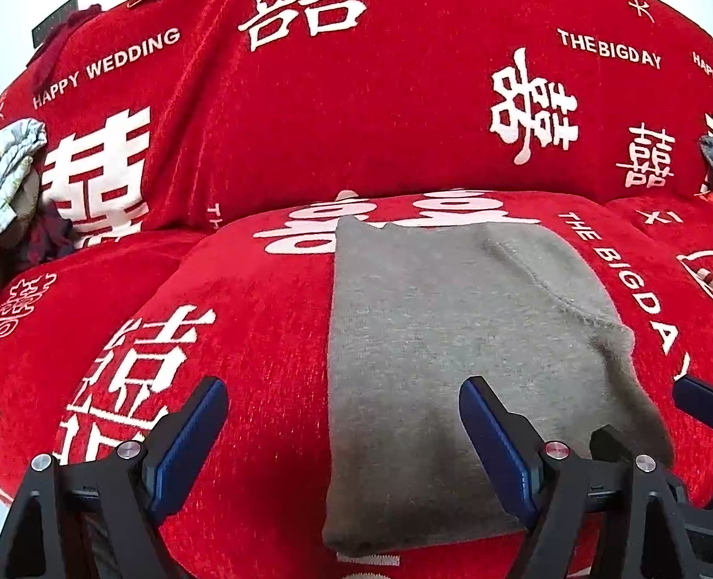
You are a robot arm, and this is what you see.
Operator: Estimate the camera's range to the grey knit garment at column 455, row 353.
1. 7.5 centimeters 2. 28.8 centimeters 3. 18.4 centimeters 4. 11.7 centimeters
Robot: 3
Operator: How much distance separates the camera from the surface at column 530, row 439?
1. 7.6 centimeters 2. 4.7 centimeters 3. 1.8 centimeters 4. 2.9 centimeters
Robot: 1
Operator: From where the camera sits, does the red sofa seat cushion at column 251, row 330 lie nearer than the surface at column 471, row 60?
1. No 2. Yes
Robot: 2
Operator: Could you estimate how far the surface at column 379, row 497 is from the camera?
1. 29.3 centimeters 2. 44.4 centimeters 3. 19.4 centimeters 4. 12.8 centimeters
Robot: 4
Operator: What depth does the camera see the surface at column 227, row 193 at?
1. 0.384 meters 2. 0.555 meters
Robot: 2
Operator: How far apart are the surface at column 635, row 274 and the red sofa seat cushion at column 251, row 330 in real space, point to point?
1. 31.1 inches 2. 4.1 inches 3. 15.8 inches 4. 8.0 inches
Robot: 3
